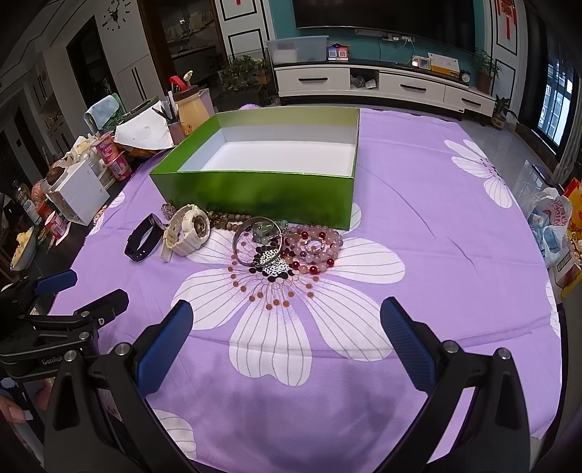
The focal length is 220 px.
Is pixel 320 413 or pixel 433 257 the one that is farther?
pixel 433 257

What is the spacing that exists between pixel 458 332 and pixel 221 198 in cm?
30.8

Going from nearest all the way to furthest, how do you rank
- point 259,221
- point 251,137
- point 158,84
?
1. point 259,221
2. point 251,137
3. point 158,84

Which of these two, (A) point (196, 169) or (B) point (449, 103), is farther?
(B) point (449, 103)

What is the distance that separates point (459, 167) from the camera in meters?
0.304

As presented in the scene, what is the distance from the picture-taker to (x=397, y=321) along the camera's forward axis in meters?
0.087

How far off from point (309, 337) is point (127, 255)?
0.873 feet

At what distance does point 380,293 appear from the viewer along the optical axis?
0.198m

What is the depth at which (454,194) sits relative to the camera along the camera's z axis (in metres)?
0.265

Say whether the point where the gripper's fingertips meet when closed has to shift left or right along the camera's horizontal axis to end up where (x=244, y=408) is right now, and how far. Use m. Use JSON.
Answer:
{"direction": "left", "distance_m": 0.038}

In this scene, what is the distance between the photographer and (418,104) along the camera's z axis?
4.692 feet

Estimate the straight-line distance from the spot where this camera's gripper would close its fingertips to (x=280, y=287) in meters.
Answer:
0.090

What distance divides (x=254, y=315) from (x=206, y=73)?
154.64 inches

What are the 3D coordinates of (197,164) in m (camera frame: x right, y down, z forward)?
(-0.163, -0.131, 0.368)

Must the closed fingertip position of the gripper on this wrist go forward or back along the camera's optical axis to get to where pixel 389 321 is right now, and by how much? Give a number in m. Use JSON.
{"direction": "back", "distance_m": 0.033}

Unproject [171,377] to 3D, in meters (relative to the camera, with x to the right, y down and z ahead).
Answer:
(-0.115, 0.139, 0.167)

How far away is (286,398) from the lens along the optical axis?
5.92 inches

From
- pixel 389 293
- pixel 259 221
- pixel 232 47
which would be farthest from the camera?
pixel 232 47

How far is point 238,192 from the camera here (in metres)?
0.253

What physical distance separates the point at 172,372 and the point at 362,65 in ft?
6.478

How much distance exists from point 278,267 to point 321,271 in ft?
0.148

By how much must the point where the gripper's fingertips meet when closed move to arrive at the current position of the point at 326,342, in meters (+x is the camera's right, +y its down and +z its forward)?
(0.032, 0.056, 0.049)

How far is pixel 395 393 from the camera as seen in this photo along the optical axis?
0.137 m

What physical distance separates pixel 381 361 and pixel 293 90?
6.382 ft

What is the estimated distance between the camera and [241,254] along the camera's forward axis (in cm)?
25.1

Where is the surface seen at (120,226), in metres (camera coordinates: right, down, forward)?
(-0.300, -0.018, 0.322)
